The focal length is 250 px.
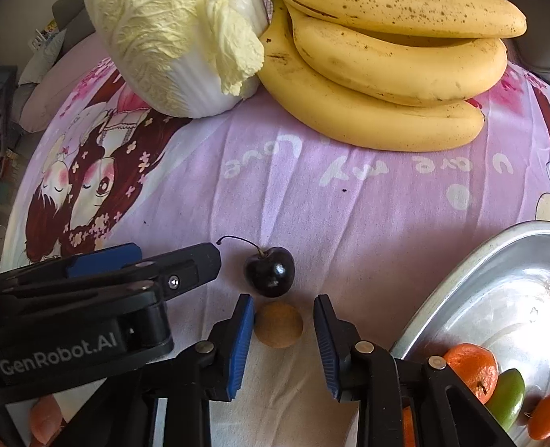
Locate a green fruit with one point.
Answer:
(510,396)

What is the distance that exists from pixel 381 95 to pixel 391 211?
2.73 inches

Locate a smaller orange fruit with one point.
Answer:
(548, 416)

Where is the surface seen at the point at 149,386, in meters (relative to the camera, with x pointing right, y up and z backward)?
(-0.040, -0.050, -0.056)

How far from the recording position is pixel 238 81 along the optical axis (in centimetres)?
10.6

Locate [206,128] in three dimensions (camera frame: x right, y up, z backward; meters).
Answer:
(-0.057, 0.079, -0.187)

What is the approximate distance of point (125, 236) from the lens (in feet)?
0.579

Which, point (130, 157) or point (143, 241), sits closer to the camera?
point (143, 241)

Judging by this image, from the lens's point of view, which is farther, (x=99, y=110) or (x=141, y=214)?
(x=99, y=110)

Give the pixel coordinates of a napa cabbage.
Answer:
(173,31)

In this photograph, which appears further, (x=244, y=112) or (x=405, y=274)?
(x=244, y=112)

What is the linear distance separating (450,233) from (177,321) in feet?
0.599

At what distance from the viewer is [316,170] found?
0.153 metres

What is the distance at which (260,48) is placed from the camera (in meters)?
0.097

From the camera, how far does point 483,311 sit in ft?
0.330

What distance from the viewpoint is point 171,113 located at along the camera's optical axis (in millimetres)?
176

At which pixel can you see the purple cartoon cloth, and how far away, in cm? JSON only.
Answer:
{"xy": [356, 211], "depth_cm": 13.9}

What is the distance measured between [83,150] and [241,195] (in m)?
0.247

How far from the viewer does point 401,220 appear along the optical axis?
0.130 metres

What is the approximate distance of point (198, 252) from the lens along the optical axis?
11.0cm

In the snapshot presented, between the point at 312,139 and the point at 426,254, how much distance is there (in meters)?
0.104
